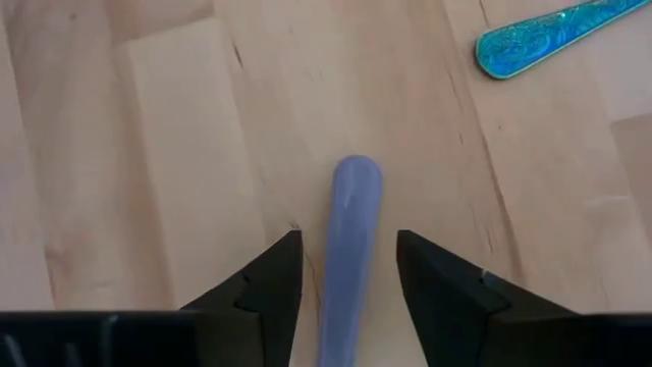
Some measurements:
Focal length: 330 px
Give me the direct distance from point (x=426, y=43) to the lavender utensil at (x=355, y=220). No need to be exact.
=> 8 cm.
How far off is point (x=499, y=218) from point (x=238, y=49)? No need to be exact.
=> 12 cm.
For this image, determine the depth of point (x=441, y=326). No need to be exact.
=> 8 cm.
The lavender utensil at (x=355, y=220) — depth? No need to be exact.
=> 12 cm.
